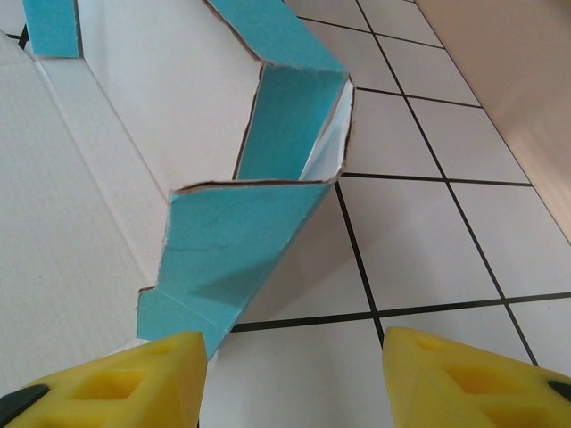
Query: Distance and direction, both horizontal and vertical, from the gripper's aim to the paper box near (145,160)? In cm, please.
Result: Move 8.3 cm to the left and 1.1 cm up to align with the paper box near (145,160).
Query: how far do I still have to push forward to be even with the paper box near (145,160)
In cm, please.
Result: Looks like 12.8 cm.
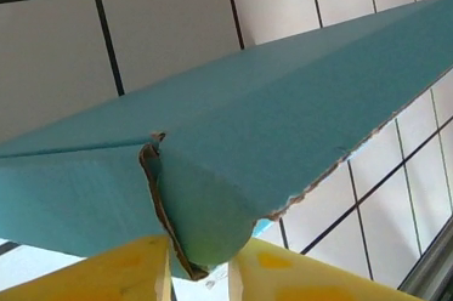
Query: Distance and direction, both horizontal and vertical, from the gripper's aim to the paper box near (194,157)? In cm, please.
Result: Move 0.1 cm to the left and 1.9 cm up to align with the paper box near (194,157).
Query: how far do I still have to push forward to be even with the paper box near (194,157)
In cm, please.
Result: Looks like 0.7 cm.
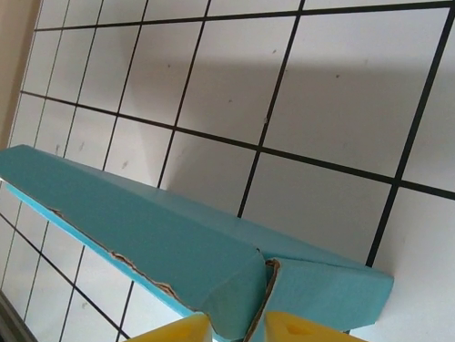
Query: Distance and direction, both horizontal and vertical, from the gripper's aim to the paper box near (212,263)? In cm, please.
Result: Move 0.7 cm to the left and 1.2 cm up to align with the paper box near (212,263).
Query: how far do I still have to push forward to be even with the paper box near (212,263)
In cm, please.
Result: Looks like 1.4 cm.
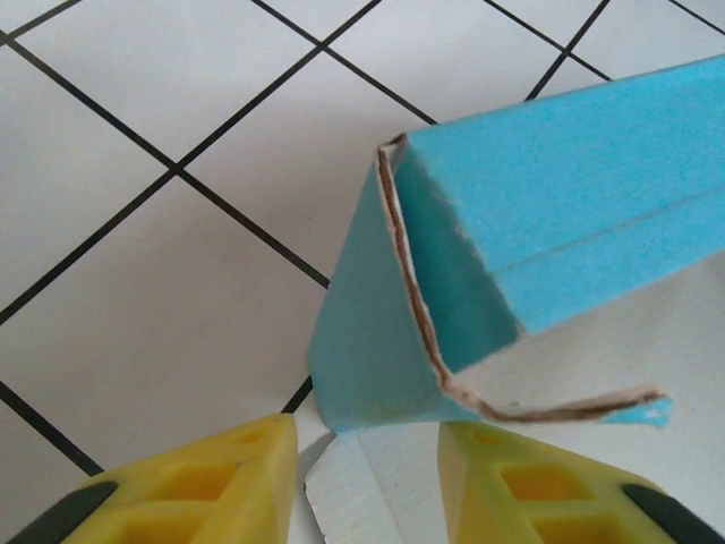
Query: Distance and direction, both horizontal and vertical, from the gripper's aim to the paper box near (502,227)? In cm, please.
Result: Move 1.5 cm to the right and 5.4 cm up to align with the paper box near (502,227).
